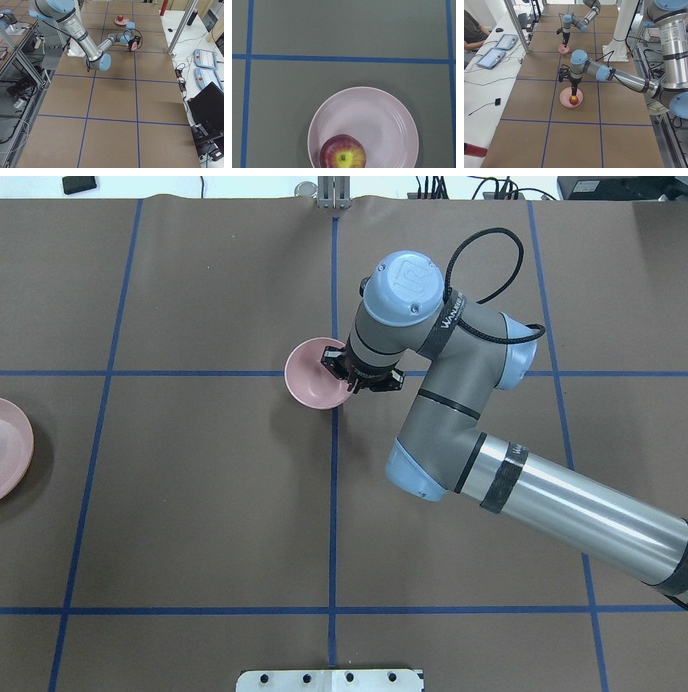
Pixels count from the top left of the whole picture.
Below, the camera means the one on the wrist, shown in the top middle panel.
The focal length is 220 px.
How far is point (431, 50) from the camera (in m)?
0.440
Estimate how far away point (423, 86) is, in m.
0.433
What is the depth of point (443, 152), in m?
0.420
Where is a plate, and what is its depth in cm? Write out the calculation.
Pixel: (374, 125)
Edges: (307, 143), (418, 143)
Size in the image = 418 - 307 = 111 px
Physical size ≈ 20.2 cm
Distance = focal length * physical size / size in the image = 220 * 20.2 / 111 = 40.0 cm
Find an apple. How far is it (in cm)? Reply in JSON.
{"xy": [342, 159], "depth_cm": 34.6}
